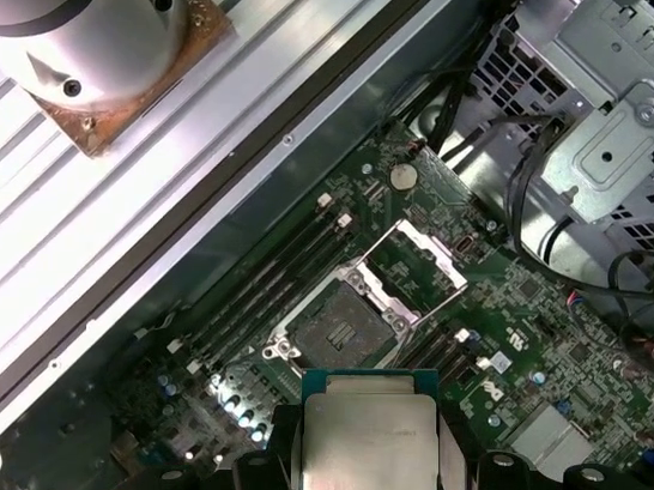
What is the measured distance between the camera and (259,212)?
0.292 m

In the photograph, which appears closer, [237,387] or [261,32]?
[237,387]

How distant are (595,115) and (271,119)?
0.190 m

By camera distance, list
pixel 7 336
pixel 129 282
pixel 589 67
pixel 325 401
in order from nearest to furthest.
pixel 325 401 < pixel 129 282 < pixel 589 67 < pixel 7 336

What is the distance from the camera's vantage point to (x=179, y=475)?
10.2cm

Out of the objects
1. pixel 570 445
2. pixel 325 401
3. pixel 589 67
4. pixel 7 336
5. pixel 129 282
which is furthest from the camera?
pixel 7 336

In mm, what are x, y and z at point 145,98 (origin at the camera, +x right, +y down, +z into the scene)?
(-141, -114, 372)

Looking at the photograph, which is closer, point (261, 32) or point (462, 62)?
point (462, 62)

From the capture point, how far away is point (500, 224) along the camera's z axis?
34.6cm

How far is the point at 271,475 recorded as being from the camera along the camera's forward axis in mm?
104

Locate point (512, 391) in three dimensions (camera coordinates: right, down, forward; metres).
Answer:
(0.133, 0.105, 0.338)

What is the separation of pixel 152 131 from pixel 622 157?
331mm

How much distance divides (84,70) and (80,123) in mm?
57

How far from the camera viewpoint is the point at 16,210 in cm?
38.2

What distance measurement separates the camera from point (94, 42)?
31.2 centimetres

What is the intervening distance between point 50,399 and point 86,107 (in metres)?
0.216

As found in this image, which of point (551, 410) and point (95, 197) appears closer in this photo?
point (551, 410)

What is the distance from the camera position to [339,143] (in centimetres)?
29.6

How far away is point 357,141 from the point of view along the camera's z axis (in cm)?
34.6

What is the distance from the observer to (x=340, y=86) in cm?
20.5

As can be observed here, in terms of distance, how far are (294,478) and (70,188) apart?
0.338m

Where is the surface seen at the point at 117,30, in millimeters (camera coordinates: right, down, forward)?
(-140, -144, 318)

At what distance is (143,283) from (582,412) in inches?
12.25
